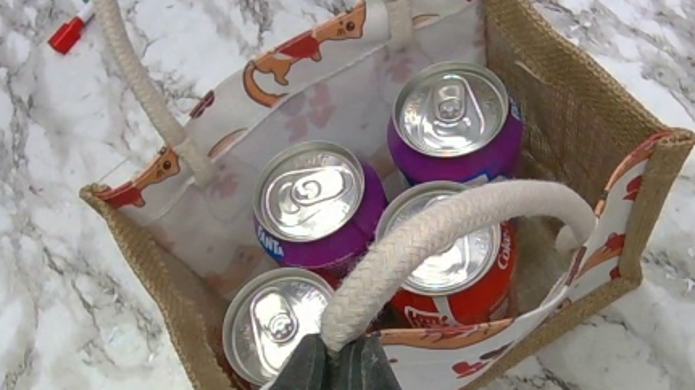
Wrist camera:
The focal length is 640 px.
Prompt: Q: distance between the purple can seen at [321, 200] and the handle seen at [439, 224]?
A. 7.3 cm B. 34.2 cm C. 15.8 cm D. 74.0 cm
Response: C

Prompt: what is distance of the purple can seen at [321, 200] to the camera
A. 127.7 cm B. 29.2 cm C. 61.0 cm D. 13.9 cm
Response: B

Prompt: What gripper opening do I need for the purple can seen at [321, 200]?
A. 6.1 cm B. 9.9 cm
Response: A

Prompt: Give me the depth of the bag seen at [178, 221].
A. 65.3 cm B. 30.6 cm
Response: B

